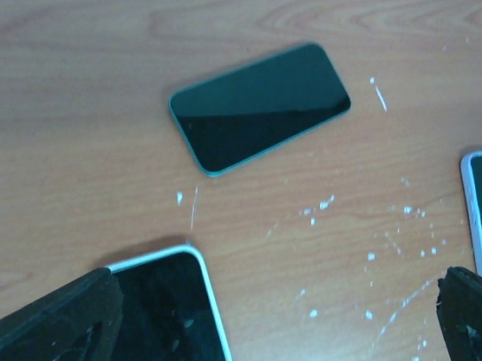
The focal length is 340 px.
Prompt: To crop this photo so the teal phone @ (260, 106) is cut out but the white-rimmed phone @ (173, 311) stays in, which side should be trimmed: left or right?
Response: right

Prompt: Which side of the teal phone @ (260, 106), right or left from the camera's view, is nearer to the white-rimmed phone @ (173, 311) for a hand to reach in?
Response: left

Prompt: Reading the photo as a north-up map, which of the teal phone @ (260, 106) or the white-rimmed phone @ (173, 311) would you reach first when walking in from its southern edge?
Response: the white-rimmed phone

